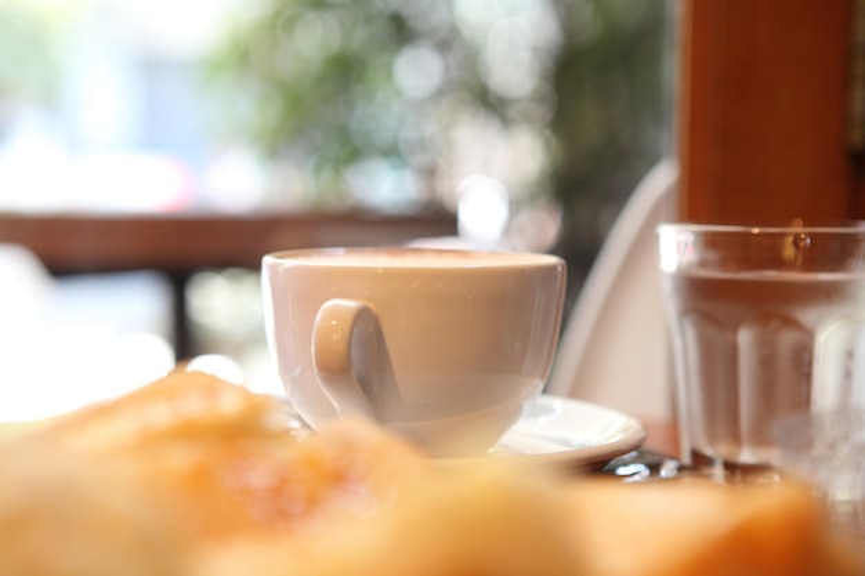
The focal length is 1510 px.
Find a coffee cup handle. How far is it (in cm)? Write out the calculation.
Pixel: (347, 355)
Endpoints: (340, 299), (354, 416)
Apparent size = √((354 − 340)² + (416 − 299)²) = 118 px
Physical size ≈ 3.9 cm
Depth = focal length × physical size / apparent size = 1510 × 3.9 / 118 = 49.9 cm
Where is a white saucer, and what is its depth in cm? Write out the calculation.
Pixel: (571, 433)
Endpoints: (502, 437), (644, 433)
Apparent size = √((644 − 502)² + (437 − 433)²) = 142 px
Physical size ≈ 5.4 cm
Depth = focal length × physical size / apparent size = 1510 × 5.4 / 142 = 57.4 cm
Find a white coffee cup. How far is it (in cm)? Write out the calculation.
Pixel: (415, 339)
Endpoints: (265, 325), (553, 347)
Apparent size = √((553 − 265)² + (347 − 325)²) = 289 px
Physical size ≈ 9.8 cm
Depth = focal length × physical size / apparent size = 1510 × 9.8 / 289 = 51.2 cm
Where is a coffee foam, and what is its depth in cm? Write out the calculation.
Pixel: (411, 257)
Endpoints: (272, 254), (554, 260)
Apparent size = √((554 − 272)² + (260 − 254)²) = 282 px
Physical size ≈ 11.4 cm
Depth = focal length × physical size / apparent size = 1510 × 11.4 / 282 = 61.0 cm
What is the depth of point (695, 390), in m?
0.670
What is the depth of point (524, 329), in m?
0.522
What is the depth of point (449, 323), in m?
0.506
